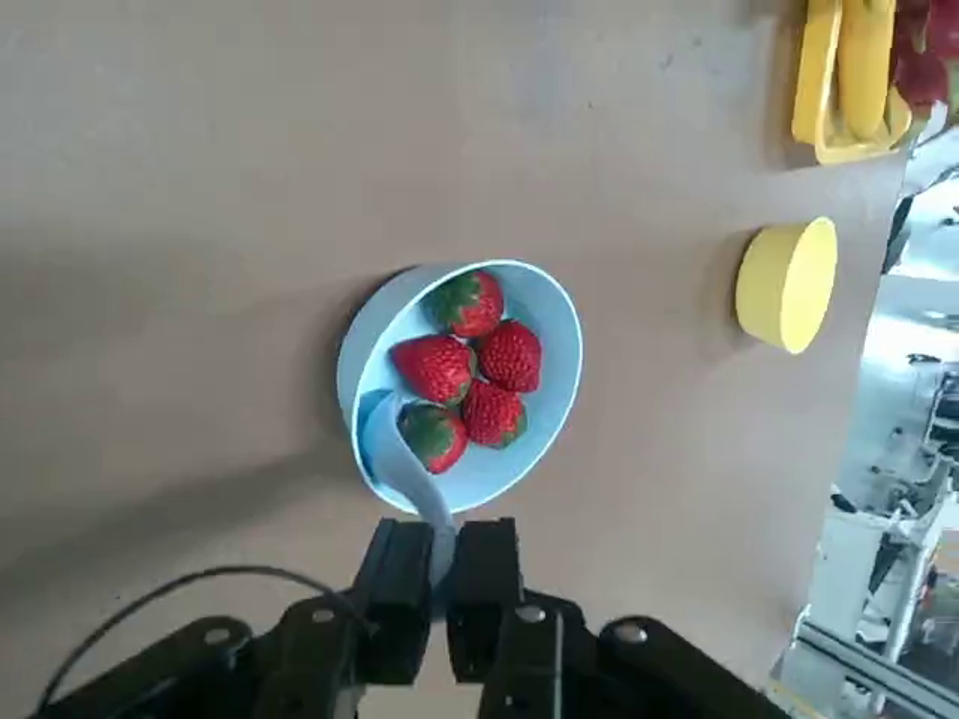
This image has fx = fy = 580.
how wide the strawberry at <495, 412> is? approximately 3.2 centimetres
which is nearer, the yellow bowl at <787, 270> or the strawberry at <495, 412> the strawberry
The yellow bowl at <787, 270> to the blue bowl at <394, 318>, how far? approximately 37.0 centimetres
